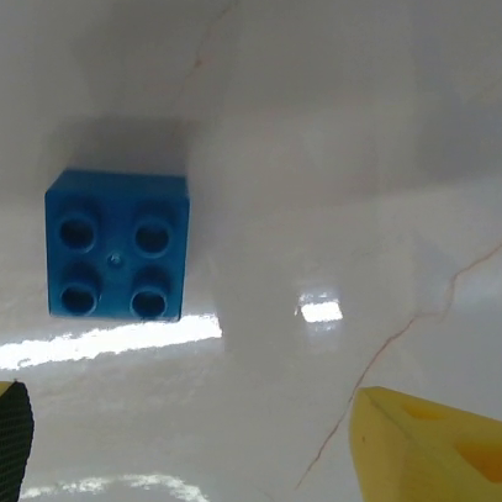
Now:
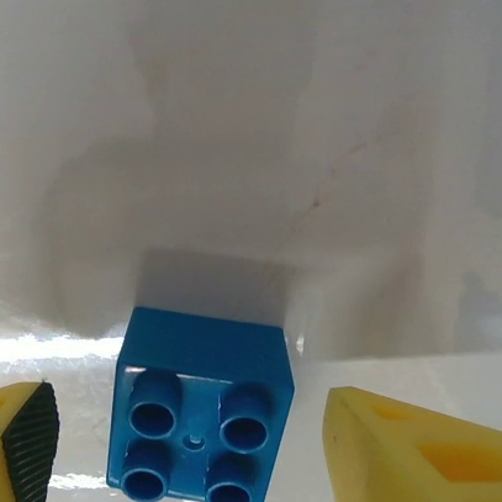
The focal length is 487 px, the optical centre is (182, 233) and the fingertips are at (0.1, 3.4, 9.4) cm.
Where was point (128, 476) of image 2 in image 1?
[64, 292]
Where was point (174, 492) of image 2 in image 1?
[105, 312]
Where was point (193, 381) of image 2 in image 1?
[108, 205]
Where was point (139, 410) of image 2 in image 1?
[65, 226]
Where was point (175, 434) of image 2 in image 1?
[98, 252]
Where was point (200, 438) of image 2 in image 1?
[120, 257]
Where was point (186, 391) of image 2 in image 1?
[104, 215]
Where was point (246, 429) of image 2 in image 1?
[154, 238]
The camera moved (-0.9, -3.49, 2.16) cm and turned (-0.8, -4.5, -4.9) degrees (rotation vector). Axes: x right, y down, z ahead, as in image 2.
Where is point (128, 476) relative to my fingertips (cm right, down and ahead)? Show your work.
Match in image 1: (64, 292)
Lens distortion: small
Corrected for the turn = (64, 292) rotated by (0.8, 4.5, 4.9) degrees = (100, 276)
Disparity in y = 276 - 476 = -200 px
Pixels from centre = 276 - 233 = 43 px
Depth = (focal length * move down - pixels from centre * move ahead) / disparity = (487 * (-3.49) - 43 * 2.16) / (-200) = (-1699.63 - 92.88) / (-200) = -1792.51 / (-200) = 9.0 cm
Right of the camera = (x - centre x) * depth / focal length = (128 - 182) * 9.0 / 487 = -1.0 cm
Down from the camera = (y - centre y) * depth / focal length = (476 - 233) * 9.0 / 487 = 4.5 cm
From the fingertips = (right, down, depth) - fingertips = (-1.0, 4.5, 9.0) - (0.1, 3.4, 9.4) = (-1.1, 1.1, -0.4) cm
Would closing now pinch that exact spot? yes
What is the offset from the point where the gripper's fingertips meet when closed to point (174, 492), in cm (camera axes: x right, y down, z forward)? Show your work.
Match in image 1: (105, 312)
Lens distortion: small
Corrected for the turn = (105, 312) rotated by (0.8, 4.5, 4.9) degrees = (138, 299)
Disparity in y = 299 - 492 = -193 px
Pixels from centre = 299 - 233 = 66 px
Depth = (focal length * move down - pixels from centre * move ahead) / disparity = (487 * (-3.49) - 66 * 2.16) / (-193) = (-1699.63 - 142.56) / (-193) = -1842.19 / (-193) = 9.5 cm
Right of the camera = (x - centre x) * depth / focal length = (174 - 182) * 9.5 / 487 = -0.2 cm
Down from the camera = (y - centre y) * depth / focal length = (492 - 233) * 9.5 / 487 = 5.1 cm
From the fingertips = (right, down, depth) - fingertips = (-0.2, 5.1, 9.5) - (0.1, 3.4, 9.4) = (-0.3, 1.7, 0.1) cm
Would closing now pinch that exact spot? maybe
